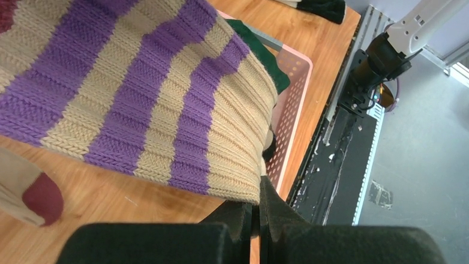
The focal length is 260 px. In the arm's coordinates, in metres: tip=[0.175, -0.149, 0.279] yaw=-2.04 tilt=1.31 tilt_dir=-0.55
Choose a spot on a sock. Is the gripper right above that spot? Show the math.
Sock: pixel (30, 195)
Going straight down, the gripper lands at: (204, 229)
Error right in the picture ~ -0.223 m
Error up in the picture ~ 0.026 m
Picture right, in the arm's axes = (cos(yaw), sin(yaw)) = (cos(-2.04), sin(-2.04)) = (-0.452, -0.892)
Picture up, in the arm's axes = (-sin(yaw), cos(yaw)) = (0.892, -0.452)
Move = error right * picture right + error up * picture up = -0.223 * (-0.452, -0.892) + 0.026 * (0.892, -0.452) = (0.124, 0.187) m
New position = tip + move = (0.175, -0.149) + (0.124, 0.187) = (0.299, 0.038) m
Distance to move = sqrt(0.124**2 + 0.187**2) = 0.224 m
Lined up (within 0.02 m)? 0.224 >= 0.02, so no
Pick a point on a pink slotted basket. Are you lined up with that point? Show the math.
Pink slotted basket: pixel (294, 62)
Going straight down, the gripper lands at: (204, 229)
Error right in the picture ~ 0.126 m
Error up in the picture ~ 0.293 m
Picture right, in the arm's axes = (cos(yaw), sin(yaw)) = (cos(-2.04), sin(-2.04)) = (-0.452, -0.892)
Picture up, in the arm's axes = (-sin(yaw), cos(yaw)) = (0.892, -0.452)
Move = error right * picture right + error up * picture up = 0.126 * (-0.452, -0.892) + 0.293 * (0.892, -0.452) = (0.204, -0.245) m
New position = tip + move = (0.175, -0.149) + (0.204, -0.245) = (0.379, -0.394) m
Distance to move = sqrt(0.204**2 + (-0.245)**2) = 0.319 m
Lined up (within 0.02 m)? 0.319 >= 0.02, so no
